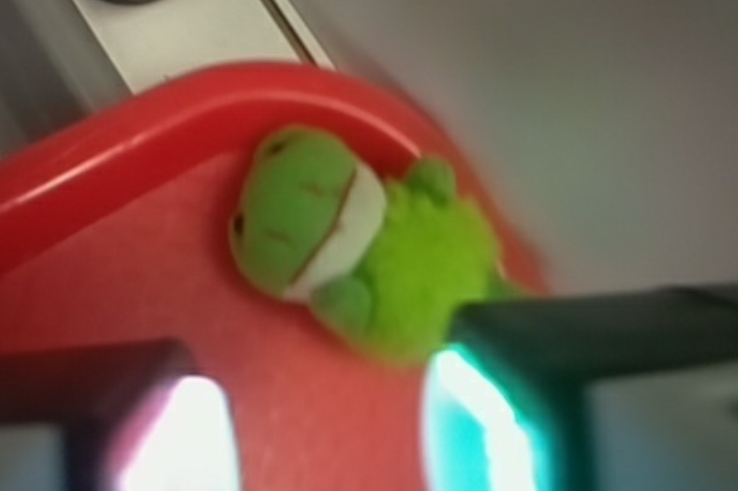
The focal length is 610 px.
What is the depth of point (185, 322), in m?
0.131
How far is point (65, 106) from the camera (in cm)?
14.1
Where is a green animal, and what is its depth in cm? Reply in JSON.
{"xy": [386, 257], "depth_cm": 12.6}
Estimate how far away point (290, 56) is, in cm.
16.8
